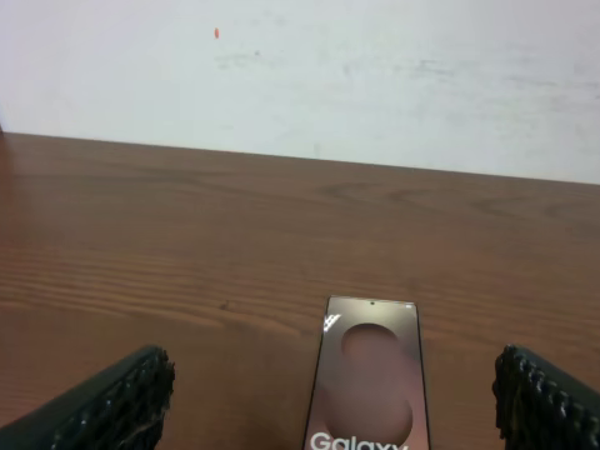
(1) The phone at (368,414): nearer than 30 cm to the end effector's fingertips? Format: JSON
Solution: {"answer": true}
